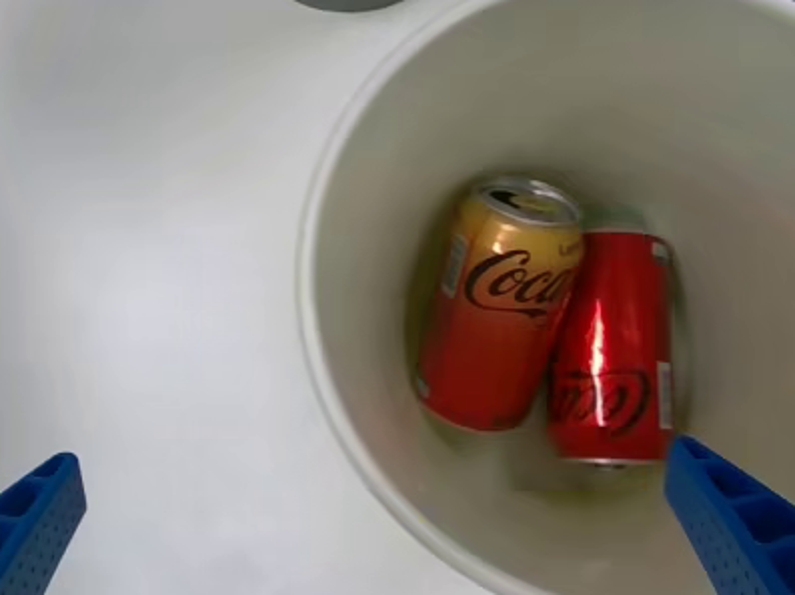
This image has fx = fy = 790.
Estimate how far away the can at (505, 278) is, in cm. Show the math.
Real span ≈ 12.2 cm
Opposite edges: (464, 427), (534, 178)
Span in the image = √((534 − 464)² + (427 − 178)²) = 259 px
Depth = focal length × real span / span in the image = 790 × 12.2 / 259 = 37.2 cm
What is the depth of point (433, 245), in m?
0.384
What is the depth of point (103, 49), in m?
0.549
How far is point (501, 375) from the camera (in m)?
0.366
